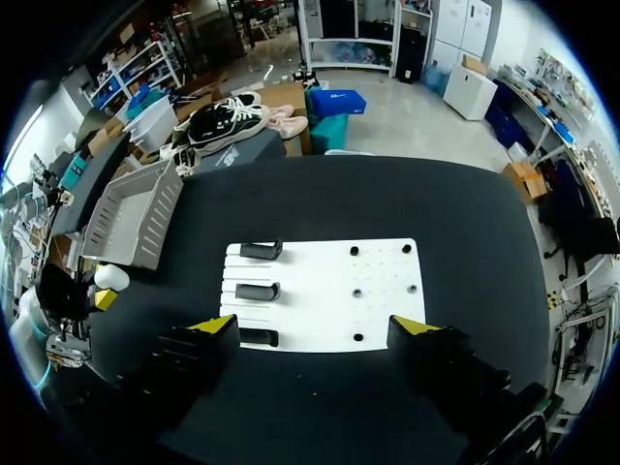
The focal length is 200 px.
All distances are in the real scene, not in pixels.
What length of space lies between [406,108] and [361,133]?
775 mm

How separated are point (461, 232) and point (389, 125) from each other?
163.2 centimetres

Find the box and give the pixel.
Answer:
(131, 219)

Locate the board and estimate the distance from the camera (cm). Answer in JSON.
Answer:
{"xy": [319, 291], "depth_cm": 27.6}

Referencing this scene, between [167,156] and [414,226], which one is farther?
[167,156]

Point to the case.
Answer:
(110, 278)

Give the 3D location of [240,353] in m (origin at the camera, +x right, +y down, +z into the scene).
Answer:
(-0.108, 0.161, 0.255)

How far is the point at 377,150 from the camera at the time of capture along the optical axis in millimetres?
1369

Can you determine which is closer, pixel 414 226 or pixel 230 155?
pixel 414 226

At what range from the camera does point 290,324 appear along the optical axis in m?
0.26

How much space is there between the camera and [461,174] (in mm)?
347

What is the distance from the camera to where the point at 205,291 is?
0.970ft

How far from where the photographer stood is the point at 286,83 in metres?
1.01

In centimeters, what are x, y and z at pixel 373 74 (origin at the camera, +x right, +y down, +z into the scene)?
(83.1, -238.0, 205.1)

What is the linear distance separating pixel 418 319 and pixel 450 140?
1.93m

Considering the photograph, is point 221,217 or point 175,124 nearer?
point 221,217

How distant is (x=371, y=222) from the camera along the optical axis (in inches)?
12.49

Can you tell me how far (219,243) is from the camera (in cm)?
32.8

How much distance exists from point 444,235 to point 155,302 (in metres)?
0.54

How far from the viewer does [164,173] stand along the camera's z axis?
31.9cm
